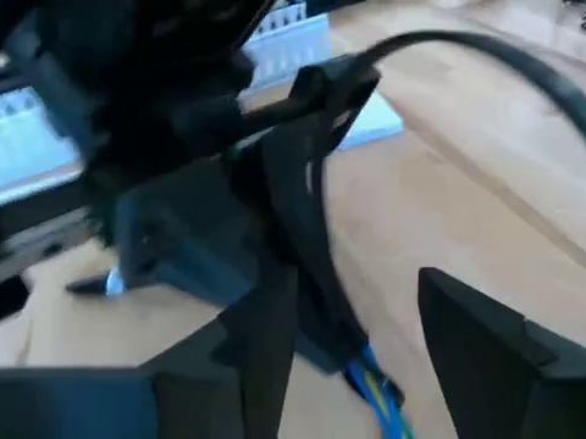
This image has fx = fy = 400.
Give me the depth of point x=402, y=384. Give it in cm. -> The depth is 16.0 centimetres.
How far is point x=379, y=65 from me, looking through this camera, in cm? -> About 36.4 centimetres.
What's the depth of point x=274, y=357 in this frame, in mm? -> 75 millimetres or so.
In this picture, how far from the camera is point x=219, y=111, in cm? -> Looks like 11.6 centimetres.
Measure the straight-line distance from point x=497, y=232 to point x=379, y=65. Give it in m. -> The distance is about 0.221 metres.
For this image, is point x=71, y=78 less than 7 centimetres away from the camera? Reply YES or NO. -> NO
